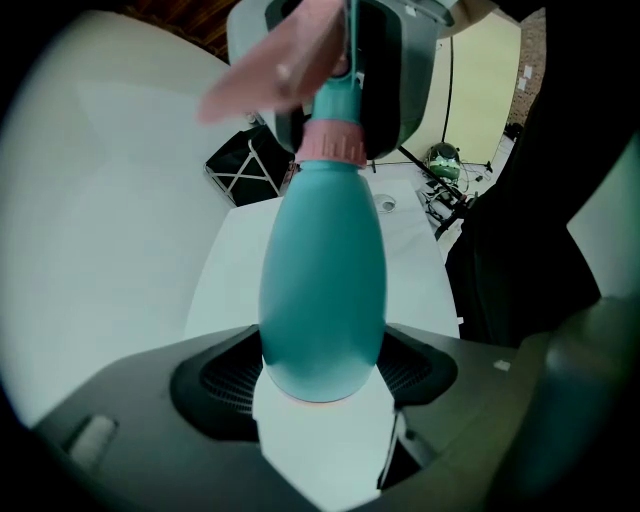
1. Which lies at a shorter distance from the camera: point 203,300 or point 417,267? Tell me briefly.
Of point 417,267 and point 203,300, the one nearer the lens is point 417,267.
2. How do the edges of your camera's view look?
Curved, with dark corners
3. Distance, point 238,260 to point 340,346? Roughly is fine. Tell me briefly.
The distance separating point 238,260 and point 340,346 is roughly 385 mm.
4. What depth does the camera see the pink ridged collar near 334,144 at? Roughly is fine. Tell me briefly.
The pink ridged collar near 334,144 has a depth from the camera of 54 mm.
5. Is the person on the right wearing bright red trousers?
No, the clothing visible on the right is black.
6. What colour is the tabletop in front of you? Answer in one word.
White
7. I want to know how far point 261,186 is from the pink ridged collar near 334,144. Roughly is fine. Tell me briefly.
The estimated distance from the pink ridged collar near 334,144 to point 261,186 is 1318 mm.
